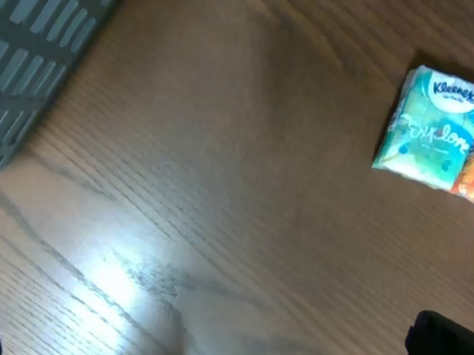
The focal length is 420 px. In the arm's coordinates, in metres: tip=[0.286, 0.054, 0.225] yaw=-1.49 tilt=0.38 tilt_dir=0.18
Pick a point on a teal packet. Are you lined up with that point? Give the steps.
Teal packet: at (444, 103)
Going straight down, the gripper lands at: (210, 208)
Error right in the image ≈ 0.157 m
Error up in the image ≈ 0.078 m
Image right, in the arm's axes = (cos(yaw), sin(yaw)) = (cos(-1.49), sin(-1.49)) = (0.081, -0.997)
Image up, in the arm's axes = (-sin(yaw), cos(yaw)) = (0.997, 0.081)
Move = error right * image right + error up * image up = 0.157 * (0.081, -0.997) + 0.078 * (0.997, 0.081) = (0.090, -0.150) m
New position = tip + move = (0.286, 0.054) + (0.090, -0.150) = (0.376, -0.096) m
Length of the move = sqrt(0.090^2 + (-0.150)^2) = 0.175 m
Lined up (within 0.02 m)? 0.175 >= 0.02, so no
